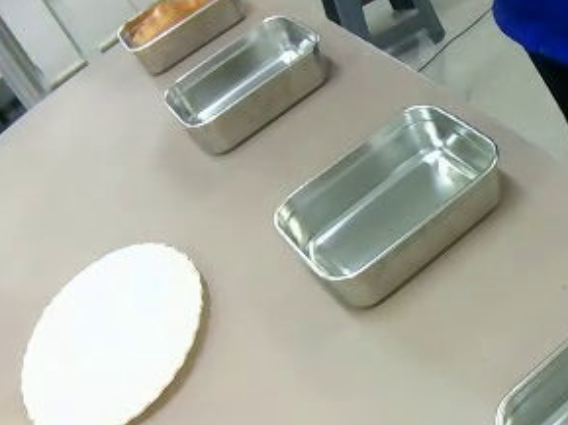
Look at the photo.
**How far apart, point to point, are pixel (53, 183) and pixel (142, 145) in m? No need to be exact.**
0.15 m

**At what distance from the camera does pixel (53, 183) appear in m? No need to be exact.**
0.95 m

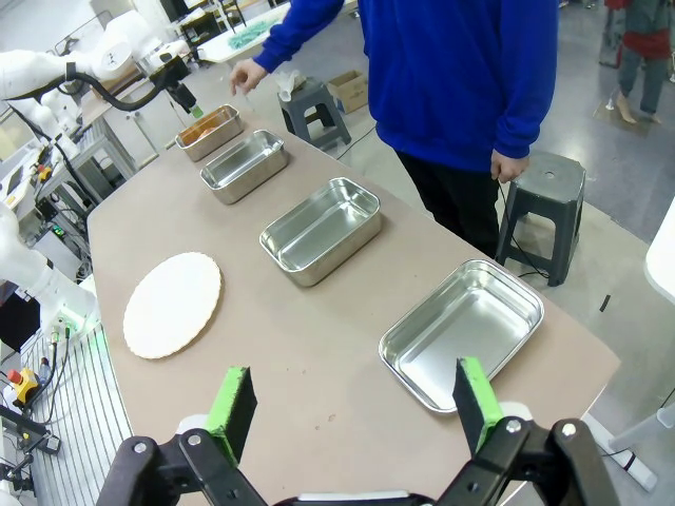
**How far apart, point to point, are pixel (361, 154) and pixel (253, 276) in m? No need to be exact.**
1.76 m

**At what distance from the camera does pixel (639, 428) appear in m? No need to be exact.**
0.72 m

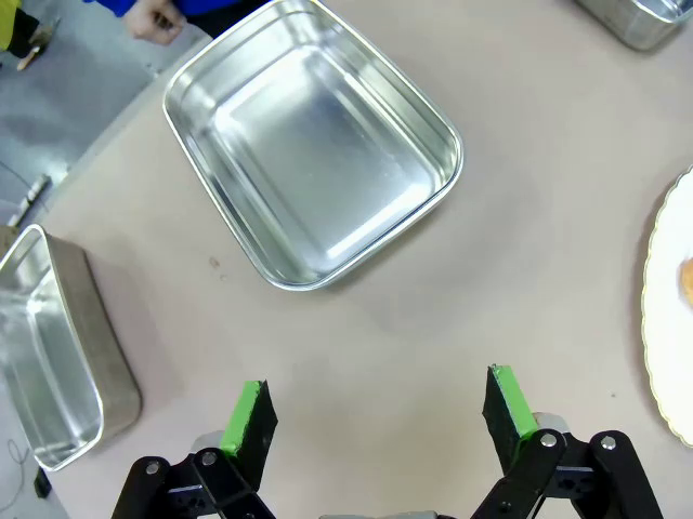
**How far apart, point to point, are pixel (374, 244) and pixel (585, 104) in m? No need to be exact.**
0.19 m

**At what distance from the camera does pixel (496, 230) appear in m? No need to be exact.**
0.23 m

